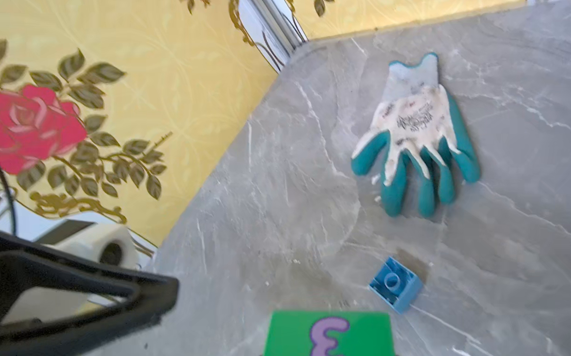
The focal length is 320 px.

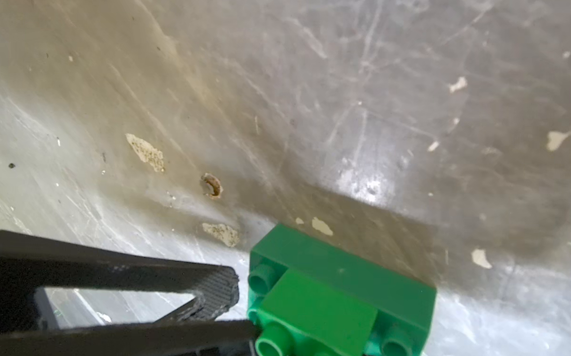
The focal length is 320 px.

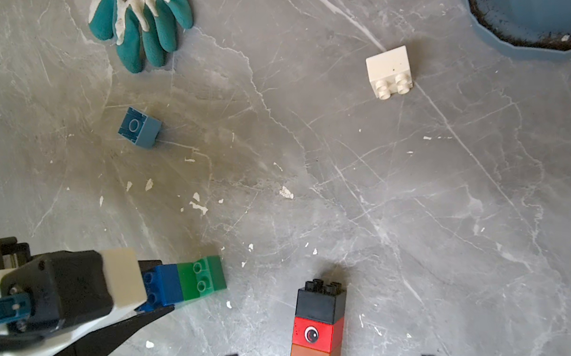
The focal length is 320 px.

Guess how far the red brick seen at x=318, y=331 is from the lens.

23.3 cm

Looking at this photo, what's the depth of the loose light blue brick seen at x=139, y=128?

36.8 cm

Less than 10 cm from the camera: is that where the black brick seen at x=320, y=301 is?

No

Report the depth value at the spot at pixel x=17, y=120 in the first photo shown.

49.8 cm

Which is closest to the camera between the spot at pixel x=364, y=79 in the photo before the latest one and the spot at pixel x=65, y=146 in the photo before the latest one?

The spot at pixel x=364, y=79 in the photo before the latest one

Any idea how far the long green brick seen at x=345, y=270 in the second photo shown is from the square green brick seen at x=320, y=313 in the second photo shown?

1.6 cm

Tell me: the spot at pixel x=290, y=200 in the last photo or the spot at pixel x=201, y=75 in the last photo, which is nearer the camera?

The spot at pixel x=290, y=200 in the last photo

